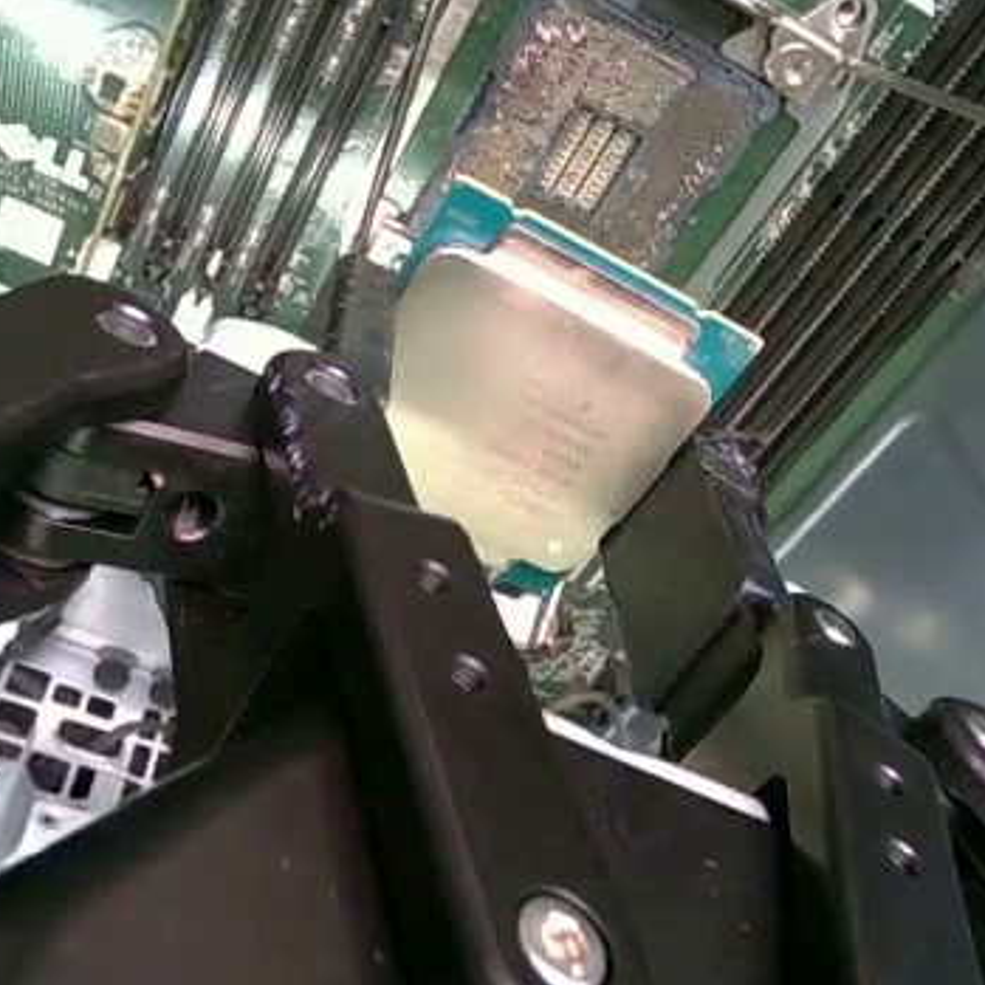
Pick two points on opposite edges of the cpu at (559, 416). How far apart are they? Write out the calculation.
Physical size ≈ 4.2 cm
Opposite edges: (393, 318), (658, 475)
Size in the image = √((658 - 393)² + (475 - 318)²) = 308 px
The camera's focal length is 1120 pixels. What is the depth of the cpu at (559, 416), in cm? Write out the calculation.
Depth = focal length × physical size / size in the image = 1120 × 4.2 / 308 = 15.3 cm
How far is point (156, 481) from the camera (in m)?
0.103
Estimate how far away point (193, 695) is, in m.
0.103
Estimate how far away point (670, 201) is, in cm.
22.4
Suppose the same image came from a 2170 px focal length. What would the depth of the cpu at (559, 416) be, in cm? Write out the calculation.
Depth = focal length × physical size / size in the image = 2170 × 4.2 / 308 = 29.6 cm
